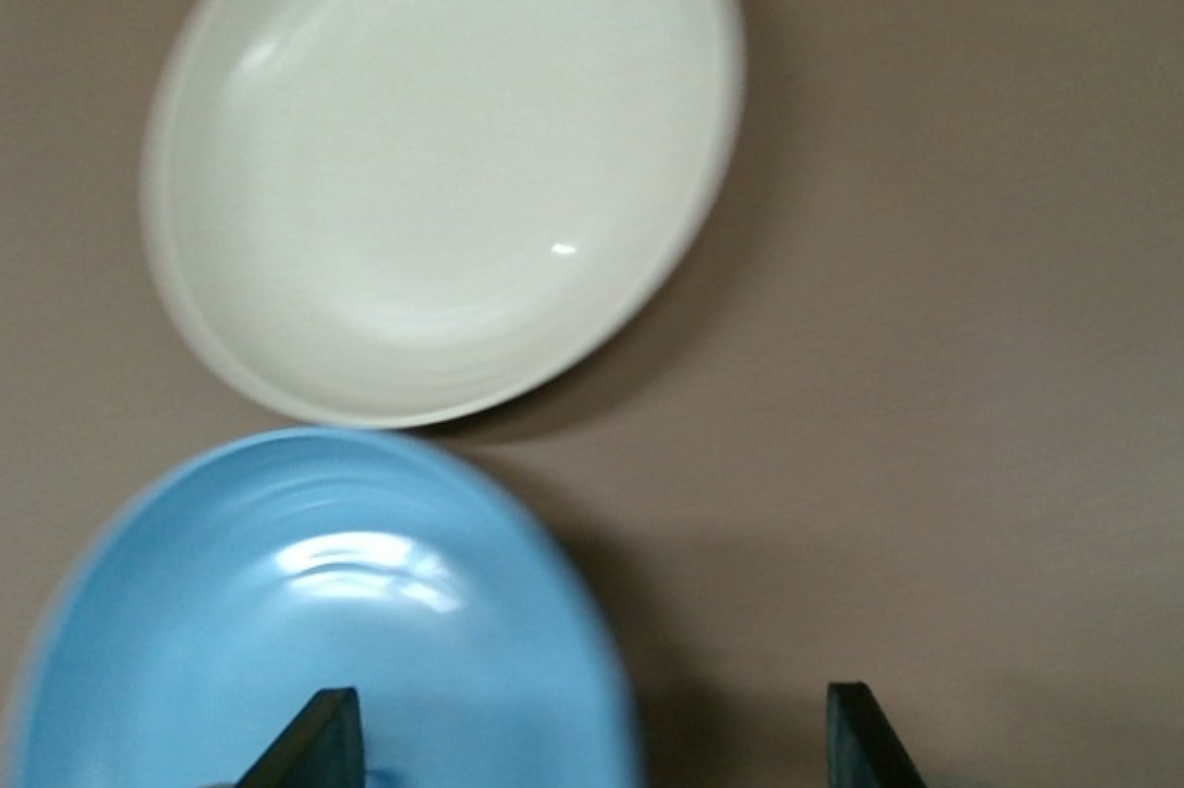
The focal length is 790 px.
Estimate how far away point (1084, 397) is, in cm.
20.6
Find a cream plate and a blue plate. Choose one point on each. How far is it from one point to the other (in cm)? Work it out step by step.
Cream plate: pixel (441, 135), depth ≈ 27.4 cm
Blue plate: pixel (305, 560), depth ≈ 25.1 cm
Offset in the image plane ≈ 14.8 cm
Depth offset = 27.4 − 25.1 = 2.3 cm
Total distance = √(offset in the image plane² + depth offset²) = √(14.8² + 2.3²) = 15.0 cm
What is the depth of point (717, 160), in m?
0.24
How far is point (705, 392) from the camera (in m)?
0.23
